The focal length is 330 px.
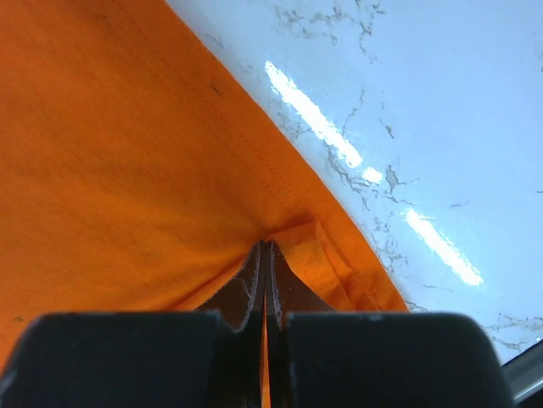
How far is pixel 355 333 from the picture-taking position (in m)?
0.032

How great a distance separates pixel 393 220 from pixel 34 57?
160 millimetres

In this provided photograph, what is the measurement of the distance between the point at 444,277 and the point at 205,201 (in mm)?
135

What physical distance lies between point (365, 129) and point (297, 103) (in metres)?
0.031

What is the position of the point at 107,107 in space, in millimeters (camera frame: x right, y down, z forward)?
(-60, -36, 122)

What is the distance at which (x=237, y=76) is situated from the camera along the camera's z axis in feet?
0.407

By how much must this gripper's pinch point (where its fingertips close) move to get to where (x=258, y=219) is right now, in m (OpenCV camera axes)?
(-0.003, -0.014, 0.001)

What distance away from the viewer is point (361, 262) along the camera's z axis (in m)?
0.165

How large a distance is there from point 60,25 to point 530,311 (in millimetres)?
278

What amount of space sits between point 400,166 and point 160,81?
0.106 m

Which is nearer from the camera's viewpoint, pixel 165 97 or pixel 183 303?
pixel 165 97

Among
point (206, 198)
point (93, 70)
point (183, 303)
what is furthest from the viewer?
point (183, 303)

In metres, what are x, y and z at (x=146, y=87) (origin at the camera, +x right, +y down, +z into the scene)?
(-0.045, -0.043, 0.121)

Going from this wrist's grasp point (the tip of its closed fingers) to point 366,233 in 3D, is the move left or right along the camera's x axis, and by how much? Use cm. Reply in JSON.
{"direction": "right", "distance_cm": 4.9}

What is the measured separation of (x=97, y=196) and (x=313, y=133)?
9.3cm

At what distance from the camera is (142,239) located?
0.481 feet

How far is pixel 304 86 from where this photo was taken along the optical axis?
12.8 centimetres

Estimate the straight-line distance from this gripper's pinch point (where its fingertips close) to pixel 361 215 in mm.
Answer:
48

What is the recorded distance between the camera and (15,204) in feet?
0.438

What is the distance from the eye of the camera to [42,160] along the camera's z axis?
0.127 metres

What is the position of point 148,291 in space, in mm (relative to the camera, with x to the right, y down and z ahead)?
(-58, 41, 157)

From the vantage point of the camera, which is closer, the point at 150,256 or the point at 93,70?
the point at 93,70

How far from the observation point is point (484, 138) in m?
0.147

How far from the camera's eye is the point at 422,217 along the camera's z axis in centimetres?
16.2

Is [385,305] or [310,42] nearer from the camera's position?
[310,42]

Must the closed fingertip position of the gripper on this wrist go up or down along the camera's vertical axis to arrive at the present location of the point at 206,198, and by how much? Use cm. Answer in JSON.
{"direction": "up", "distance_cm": 2.3}

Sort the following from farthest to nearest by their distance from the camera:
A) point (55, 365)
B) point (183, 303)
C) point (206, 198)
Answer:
point (183, 303) → point (206, 198) → point (55, 365)
